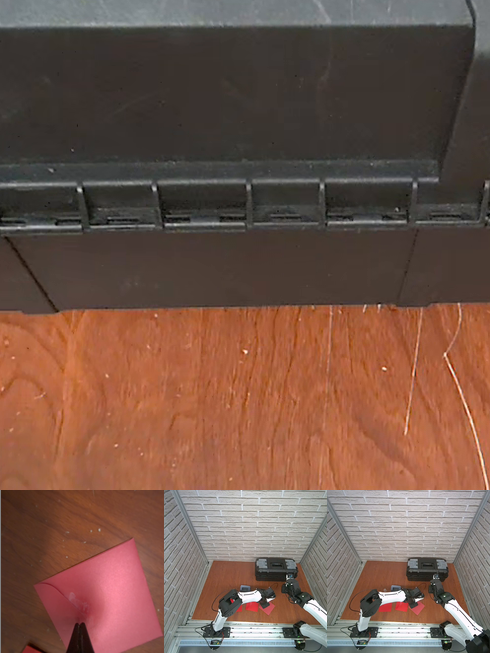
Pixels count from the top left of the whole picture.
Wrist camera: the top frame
Give the depth of the black toolbox at (181, 54) relative to the camera. (Unit: cm) Leave out the unit. Answer: 20.1
For this photo, is the surface at (346, 266) or the surface at (225, 15) closer to the camera? Answer: surface at (225, 15)
Looking at this photo, what's the depth of the surface at (292, 46) (cm)? Leave out the unit. Answer: 19.6
what is distance of the surface at (489, 12) to the camera
(Unit: cm) Leave out the unit. Answer: 18.7
Can you tell how far the surface at (185, 8) is from the camera (cm)? Leave out the unit. Answer: 19.4
